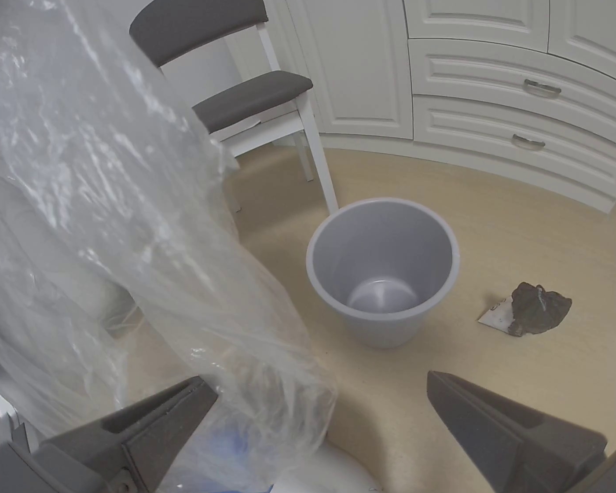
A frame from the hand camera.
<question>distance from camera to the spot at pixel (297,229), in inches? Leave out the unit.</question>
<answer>30.0</answer>
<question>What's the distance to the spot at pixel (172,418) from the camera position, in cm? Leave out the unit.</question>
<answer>5.6</answer>
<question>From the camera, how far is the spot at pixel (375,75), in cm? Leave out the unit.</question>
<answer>66.4</answer>
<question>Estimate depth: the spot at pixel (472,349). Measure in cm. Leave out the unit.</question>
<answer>38.0</answer>
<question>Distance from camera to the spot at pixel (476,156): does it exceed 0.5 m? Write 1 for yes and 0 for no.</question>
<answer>1</answer>
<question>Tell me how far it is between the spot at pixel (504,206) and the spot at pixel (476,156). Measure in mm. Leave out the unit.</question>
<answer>217</answer>
